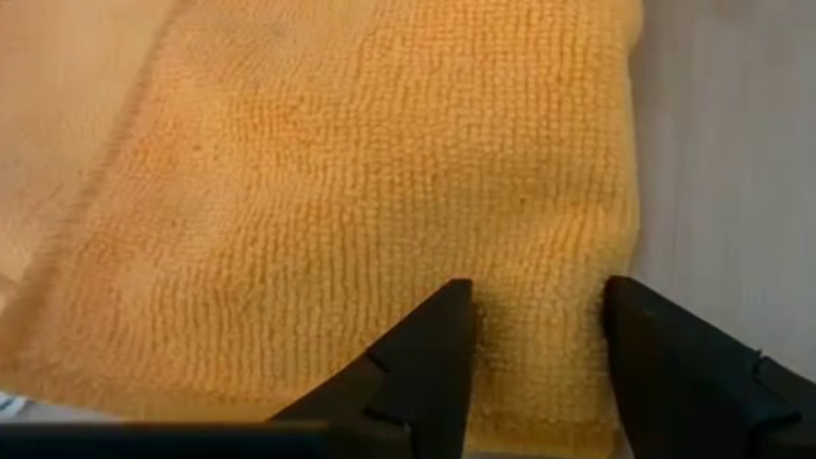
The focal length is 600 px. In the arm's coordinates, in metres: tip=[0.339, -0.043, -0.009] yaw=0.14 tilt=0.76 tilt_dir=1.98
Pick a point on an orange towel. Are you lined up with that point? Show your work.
Orange towel: at (289, 125)
Spot straight below the gripper: (536, 316)
Error right in the image ≈ -0.045 m
Error up in the image ≈ 0.037 m
Image right, in the arm's axes = (cos(yaw), sin(yaw)) = (cos(0.14), sin(0.14)) = (0.990, 0.140)
Image up, in the arm's axes = (-sin(yaw), cos(yaw)) = (-0.140, 0.990)
Move = error right × image right + error up × image up = -0.045 × (0.990, 0.140) + 0.037 × (-0.140, 0.990) = (-0.050, 0.030) m
New position = tip + move = (0.339, -0.043) + (-0.050, 0.030) = (0.289, -0.013) m
Distance to move = √((-0.050)² + 0.030²) = 0.058 m
Lined up (within 0.02 m)? 0.058 ≥ 0.02, so no
